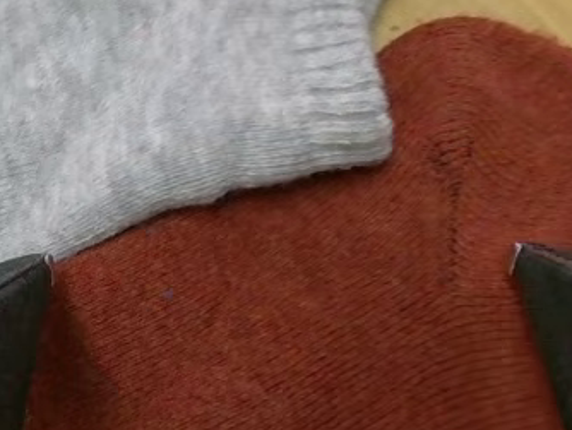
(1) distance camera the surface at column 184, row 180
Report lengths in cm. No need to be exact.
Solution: 10
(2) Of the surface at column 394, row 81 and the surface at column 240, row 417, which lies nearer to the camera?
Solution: surface at column 240, row 417
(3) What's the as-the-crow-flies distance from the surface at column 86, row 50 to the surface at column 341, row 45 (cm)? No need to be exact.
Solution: 5
